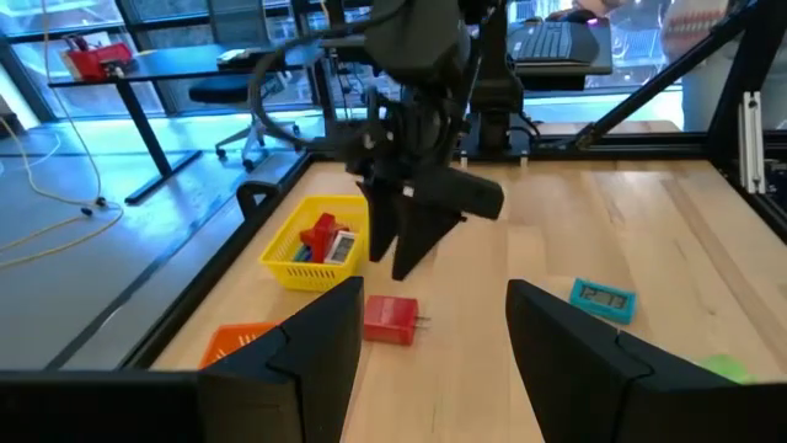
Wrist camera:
Q: left/right + up/down from the gripper's centerline to the red block
Use centimetres. Just the number. Positive means right and down.
A: (-1.6, 18.1)
Q: how far till the fingertips are even with the red block
Use centimetres. Just the number.
A: 26.0
